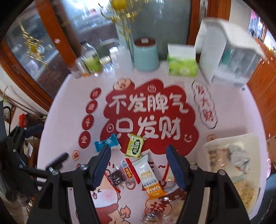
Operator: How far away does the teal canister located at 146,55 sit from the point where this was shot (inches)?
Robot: 14.2 inches
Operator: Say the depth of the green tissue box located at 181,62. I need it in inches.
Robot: 14.1 inches
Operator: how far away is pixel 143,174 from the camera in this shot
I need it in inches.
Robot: 9.9 inches
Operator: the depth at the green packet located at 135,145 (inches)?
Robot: 11.4 inches
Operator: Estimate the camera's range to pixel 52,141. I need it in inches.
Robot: 13.6 inches
